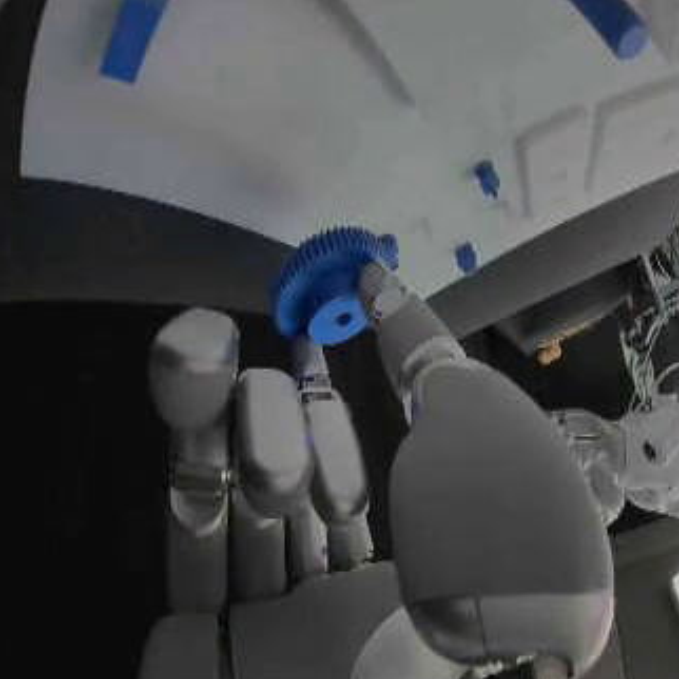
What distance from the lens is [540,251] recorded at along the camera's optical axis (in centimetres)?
32.7

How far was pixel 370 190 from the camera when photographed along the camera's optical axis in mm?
177

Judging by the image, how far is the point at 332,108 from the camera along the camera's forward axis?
12.1cm

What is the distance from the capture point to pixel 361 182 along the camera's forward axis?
0.555 ft

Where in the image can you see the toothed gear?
[321, 285]

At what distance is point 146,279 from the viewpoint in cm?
18.2

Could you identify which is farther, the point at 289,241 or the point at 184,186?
the point at 289,241

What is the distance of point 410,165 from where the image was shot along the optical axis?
16.4 centimetres

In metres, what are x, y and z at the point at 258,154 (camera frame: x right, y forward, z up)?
(-0.041, 0.133, 0.075)

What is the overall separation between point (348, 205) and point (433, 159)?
5.9 centimetres

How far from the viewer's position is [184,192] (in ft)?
0.442

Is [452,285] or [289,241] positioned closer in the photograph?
[289,241]

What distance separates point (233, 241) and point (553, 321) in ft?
4.765

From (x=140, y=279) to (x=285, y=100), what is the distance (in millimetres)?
144

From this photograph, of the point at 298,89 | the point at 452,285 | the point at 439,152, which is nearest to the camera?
the point at 298,89

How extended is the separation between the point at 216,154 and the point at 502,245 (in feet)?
0.954

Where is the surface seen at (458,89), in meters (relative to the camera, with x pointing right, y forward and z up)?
(0.055, 0.118, 0.104)

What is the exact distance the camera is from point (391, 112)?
0.129 m
